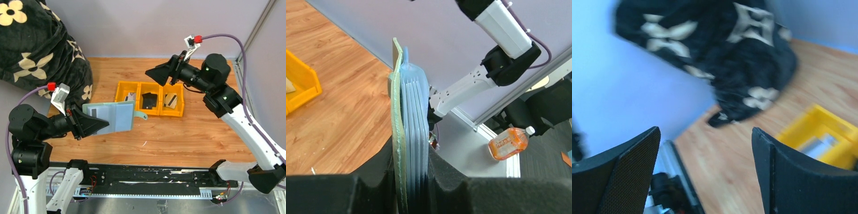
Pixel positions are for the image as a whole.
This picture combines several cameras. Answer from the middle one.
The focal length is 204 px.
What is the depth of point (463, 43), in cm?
80.8
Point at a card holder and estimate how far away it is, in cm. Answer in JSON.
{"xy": [409, 117], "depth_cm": 8.6}
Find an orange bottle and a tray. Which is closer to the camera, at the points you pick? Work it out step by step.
Orange bottle: pixel (510, 142), depth ≈ 83.7 cm
Tray: pixel (301, 70), depth ≈ 57.4 cm
Depths: 57.4 < 83.7
Closer: tray
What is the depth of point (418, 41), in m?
0.868
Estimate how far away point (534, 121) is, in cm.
230.8
